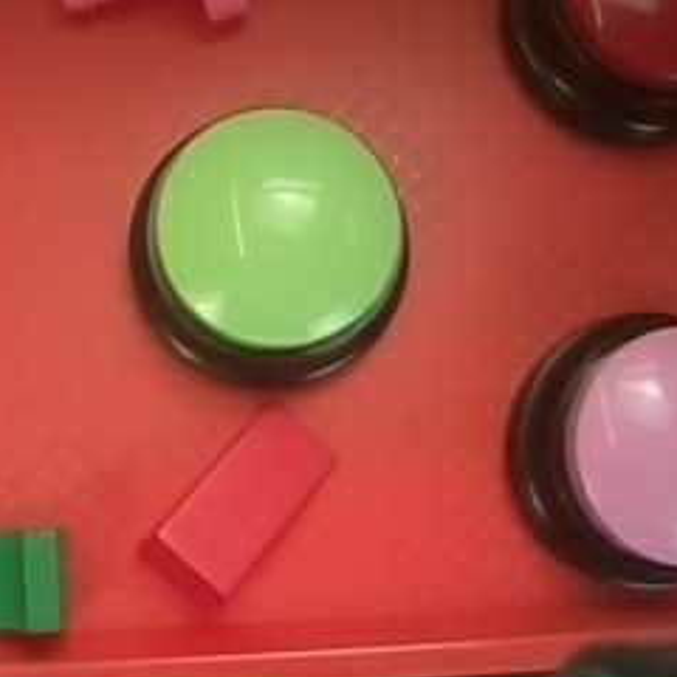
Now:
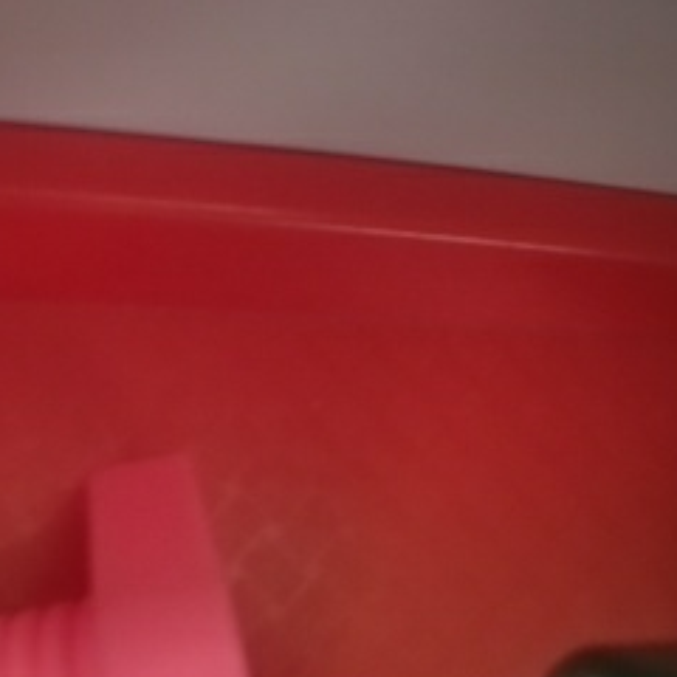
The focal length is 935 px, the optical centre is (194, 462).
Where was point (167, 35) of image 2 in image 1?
out of view
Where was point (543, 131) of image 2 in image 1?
out of view
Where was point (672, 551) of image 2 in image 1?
out of view
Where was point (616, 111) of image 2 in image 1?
out of view
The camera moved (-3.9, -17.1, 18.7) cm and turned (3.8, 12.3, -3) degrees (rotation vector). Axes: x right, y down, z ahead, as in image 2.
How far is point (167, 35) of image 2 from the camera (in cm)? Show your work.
Match in image 1: out of view, so can't triangulate
Depth by eye ≈ 10.5 cm
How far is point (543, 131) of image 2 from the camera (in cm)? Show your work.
Match in image 1: out of view, so can't triangulate
Depth by eye ≈ 12.5 cm
